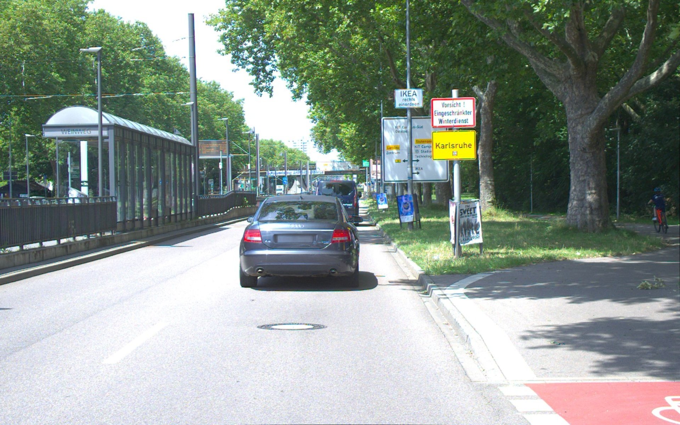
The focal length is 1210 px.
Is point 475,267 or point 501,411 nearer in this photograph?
point 501,411

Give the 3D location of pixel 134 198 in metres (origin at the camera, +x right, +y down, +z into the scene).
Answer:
(-5.46, -0.26, 32.54)

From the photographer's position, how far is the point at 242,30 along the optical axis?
67.6 m

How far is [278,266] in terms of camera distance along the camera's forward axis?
57.1 ft

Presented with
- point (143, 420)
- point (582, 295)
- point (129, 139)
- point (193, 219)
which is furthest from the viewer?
point (193, 219)

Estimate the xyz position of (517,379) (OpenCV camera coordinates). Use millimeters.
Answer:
(1519, 1433, 10226)

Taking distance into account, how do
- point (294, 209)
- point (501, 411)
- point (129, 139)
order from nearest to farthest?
point (501, 411) < point (294, 209) < point (129, 139)

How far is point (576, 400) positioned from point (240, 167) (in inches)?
2152

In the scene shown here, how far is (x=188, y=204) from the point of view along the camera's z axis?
4235 cm

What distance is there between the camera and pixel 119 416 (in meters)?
8.21

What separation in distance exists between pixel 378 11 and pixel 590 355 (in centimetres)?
4028

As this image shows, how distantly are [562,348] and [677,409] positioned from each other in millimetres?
2879

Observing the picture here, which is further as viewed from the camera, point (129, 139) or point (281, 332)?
point (129, 139)

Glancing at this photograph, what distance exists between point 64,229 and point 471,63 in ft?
72.9

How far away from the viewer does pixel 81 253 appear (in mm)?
25261

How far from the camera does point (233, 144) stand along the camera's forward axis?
63.3 metres

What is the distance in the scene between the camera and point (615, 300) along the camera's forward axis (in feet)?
49.6

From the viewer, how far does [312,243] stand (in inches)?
689

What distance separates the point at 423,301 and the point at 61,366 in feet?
23.9

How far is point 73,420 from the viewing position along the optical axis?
796cm

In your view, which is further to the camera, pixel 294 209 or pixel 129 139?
pixel 129 139

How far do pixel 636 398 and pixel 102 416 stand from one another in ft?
12.9

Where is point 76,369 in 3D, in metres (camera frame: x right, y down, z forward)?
(-2.20, 1.35, 10.24)
